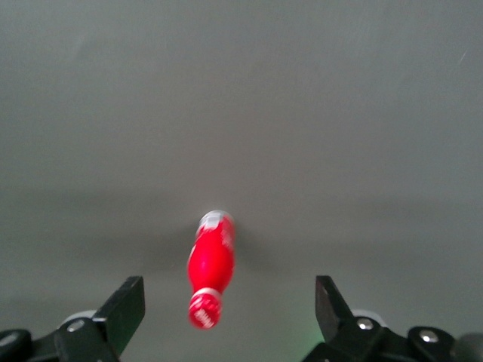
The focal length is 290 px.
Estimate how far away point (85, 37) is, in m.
0.347
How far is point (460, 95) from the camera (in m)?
0.395
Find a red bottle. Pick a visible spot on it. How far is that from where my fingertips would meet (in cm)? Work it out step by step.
Where the fingertips would meet: pixel (226, 281), depth ≈ 15.5 cm
Red bottle: pixel (212, 256), depth ≈ 31.6 cm
Forward = object depth - fingertip depth = 31.6 - 15.5 = 16.1 cm
Right of the fingertips ≈ -2.5 cm
Down from the fingertips ≈ 2.9 cm
Distance = sqrt(forward^2 + right^2 + down^2) = sqrt(16.1^2 + (-2.5)^2 + 2.9^2) = 16.5 cm
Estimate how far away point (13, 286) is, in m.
0.434
